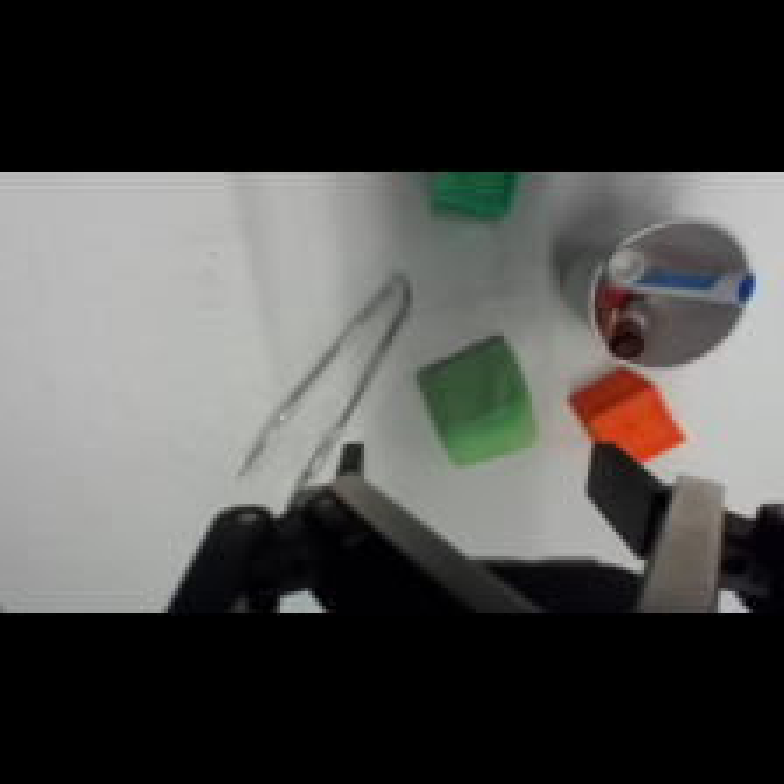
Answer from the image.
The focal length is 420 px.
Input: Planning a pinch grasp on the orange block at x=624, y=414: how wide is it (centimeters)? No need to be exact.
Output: 6cm
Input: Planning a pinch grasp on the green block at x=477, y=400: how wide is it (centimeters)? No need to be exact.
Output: 8cm
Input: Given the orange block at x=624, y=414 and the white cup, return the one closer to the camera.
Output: the white cup
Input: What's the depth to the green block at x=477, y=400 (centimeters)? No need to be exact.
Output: 36cm
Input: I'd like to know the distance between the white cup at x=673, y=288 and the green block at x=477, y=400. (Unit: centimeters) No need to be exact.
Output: 16cm
